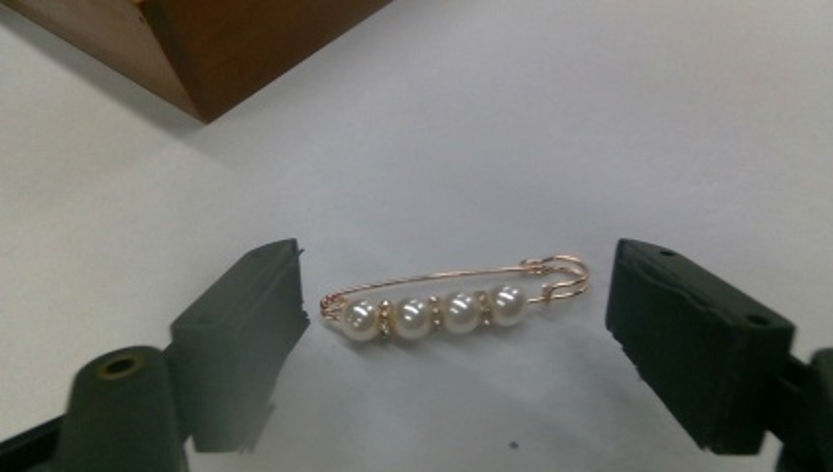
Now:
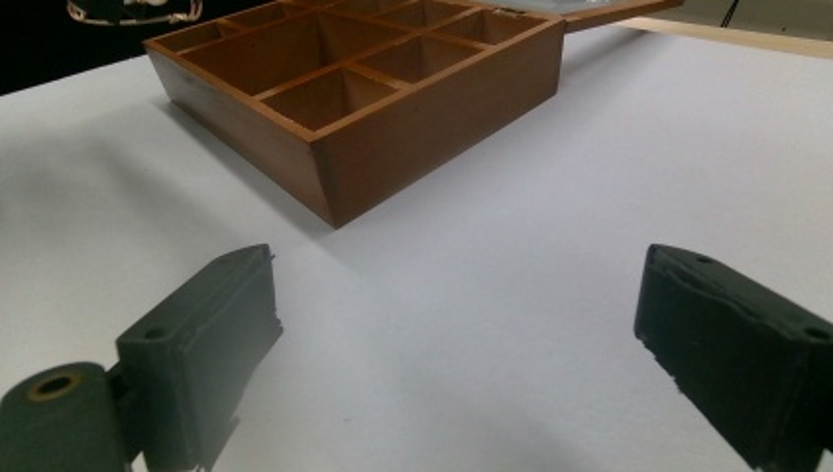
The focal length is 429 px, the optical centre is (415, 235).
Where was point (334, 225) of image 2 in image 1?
[203, 118]
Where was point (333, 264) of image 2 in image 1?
[204, 164]
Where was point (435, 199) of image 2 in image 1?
[323, 80]
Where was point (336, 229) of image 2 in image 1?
[207, 123]
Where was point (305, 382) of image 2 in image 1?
[179, 299]
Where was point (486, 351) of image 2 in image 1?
[386, 237]
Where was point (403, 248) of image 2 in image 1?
[289, 138]
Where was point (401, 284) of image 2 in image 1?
[288, 177]
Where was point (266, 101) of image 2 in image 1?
out of view
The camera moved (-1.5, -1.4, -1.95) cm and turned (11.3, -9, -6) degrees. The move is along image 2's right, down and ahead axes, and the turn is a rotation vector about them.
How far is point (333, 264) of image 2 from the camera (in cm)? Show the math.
In image 1: (204, 164)
Lens distortion: small
With the camera's turn undone = (204, 164) rotated by (-11.3, 9, 6) degrees = (289, 234)
Parallax in x = 289 − 333 = -44 px
Pixels from centre = 289 − 415 = -126 px
Depth = (focal length × move right − pixels from centre × move ahead) ÷ parallax = (429 × (-1.5) − (-126) × (-1.95)) ÷ (-44) = (-643.5 − 245.7) ÷ (-44) = -889.2 ÷ (-44) = 20.2 cm
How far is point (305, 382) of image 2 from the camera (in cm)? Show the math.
In image 1: (179, 299)
Lens distortion: small
With the camera's turn undone = (179, 299) rotated by (-11.3, 9, 6) degrees = (243, 360)
Parallax in x = 243 − 305 = -62 px
Pixels from centre = 243 − 415 = -172 px
Depth = (focal length × move right − pixels from centre × move ahead) ÷ parallax = (429 × (-1.5) − (-172) × (-1.95)) ÷ (-62) = (-643.5 − 335.4) ÷ (-62) = -978.9 ÷ (-62) = 15.8 cm
